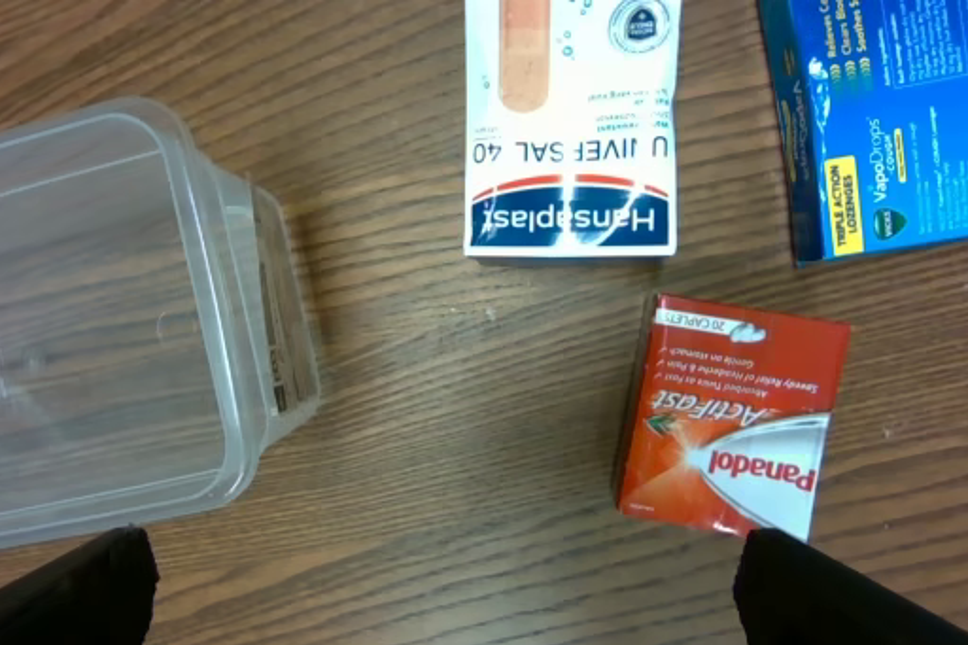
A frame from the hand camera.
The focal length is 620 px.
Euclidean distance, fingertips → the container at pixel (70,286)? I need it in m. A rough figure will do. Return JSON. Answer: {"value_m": 0.29}
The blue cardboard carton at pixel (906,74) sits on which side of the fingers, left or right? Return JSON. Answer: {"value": "right"}
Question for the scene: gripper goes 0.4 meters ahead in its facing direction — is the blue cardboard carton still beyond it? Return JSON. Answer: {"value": false}
